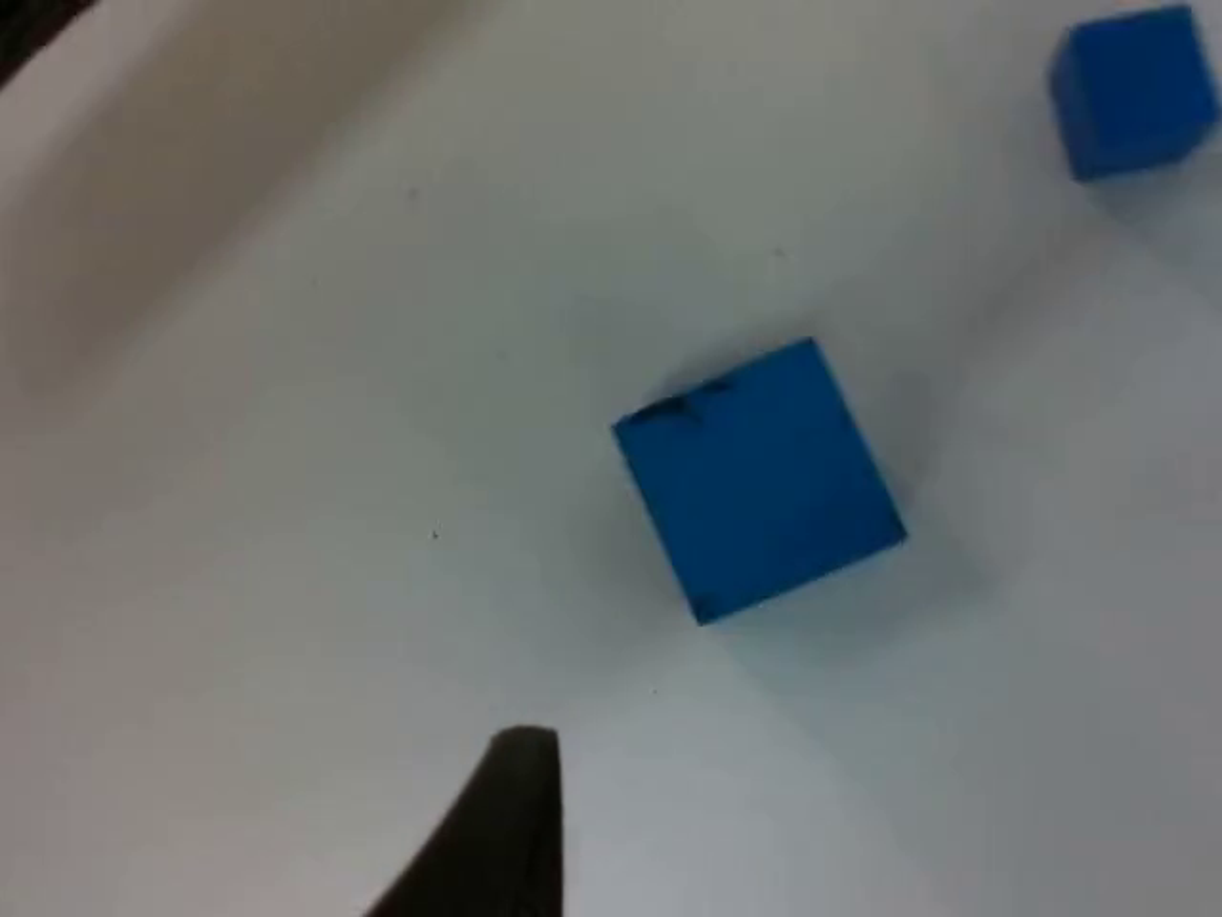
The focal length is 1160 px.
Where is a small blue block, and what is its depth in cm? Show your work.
Position in the image: (766, 495)
Edges: (715, 379), (803, 582)
Apparent span = sqrt((803 - 715)**2 + (582 - 379)**2) = 221 px
Actual span ~ 4.9 cm
Depth = focal length * actual span / apparent span = 1160 * 4.9 / 221 = 25.7 cm
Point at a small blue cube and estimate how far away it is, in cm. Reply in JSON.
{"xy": [1131, 85], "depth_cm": 28.1}
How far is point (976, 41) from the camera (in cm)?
31.3
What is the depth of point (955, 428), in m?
0.304
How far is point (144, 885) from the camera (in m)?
0.311
